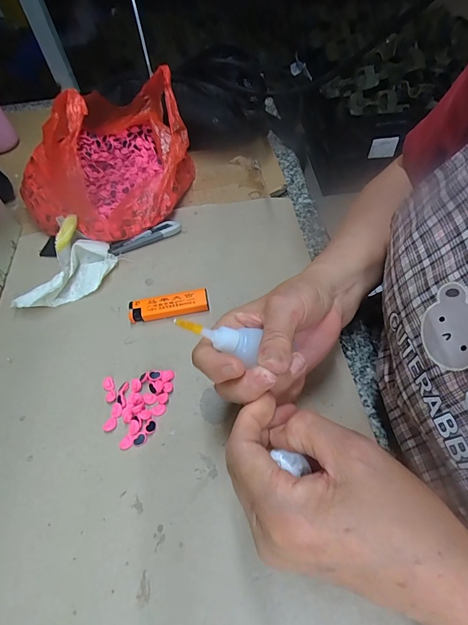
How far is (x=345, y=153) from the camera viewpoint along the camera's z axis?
1457 mm

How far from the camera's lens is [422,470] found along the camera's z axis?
23.4 centimetres

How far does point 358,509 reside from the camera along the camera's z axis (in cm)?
14.7

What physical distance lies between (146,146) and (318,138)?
1.222m

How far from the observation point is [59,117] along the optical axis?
1.207 ft

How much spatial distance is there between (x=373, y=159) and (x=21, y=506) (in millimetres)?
1664

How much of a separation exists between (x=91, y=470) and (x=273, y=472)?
0.608 feet

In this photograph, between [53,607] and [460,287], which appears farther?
[53,607]

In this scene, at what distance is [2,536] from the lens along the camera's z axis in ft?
0.843

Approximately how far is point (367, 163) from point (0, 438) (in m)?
1.626

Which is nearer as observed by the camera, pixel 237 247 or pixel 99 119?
pixel 237 247

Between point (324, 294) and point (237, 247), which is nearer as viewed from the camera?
point (324, 294)

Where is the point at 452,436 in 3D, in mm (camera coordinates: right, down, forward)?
(121, 69, 191)

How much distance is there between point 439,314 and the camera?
0.205 m

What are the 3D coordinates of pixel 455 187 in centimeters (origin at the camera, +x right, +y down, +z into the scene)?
(13.7, -7.7, 21.2)

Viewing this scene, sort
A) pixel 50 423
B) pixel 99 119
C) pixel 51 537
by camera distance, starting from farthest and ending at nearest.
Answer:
pixel 99 119 → pixel 50 423 → pixel 51 537

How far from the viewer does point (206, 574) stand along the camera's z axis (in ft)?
0.752

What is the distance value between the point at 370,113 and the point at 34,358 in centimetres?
150.1

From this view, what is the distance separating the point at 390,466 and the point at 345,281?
0.163 metres

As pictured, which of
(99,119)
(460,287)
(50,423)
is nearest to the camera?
(460,287)

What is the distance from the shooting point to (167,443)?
283 millimetres

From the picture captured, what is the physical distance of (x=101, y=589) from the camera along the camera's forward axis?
232mm

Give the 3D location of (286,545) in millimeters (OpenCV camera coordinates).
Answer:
(22, 99, 146)
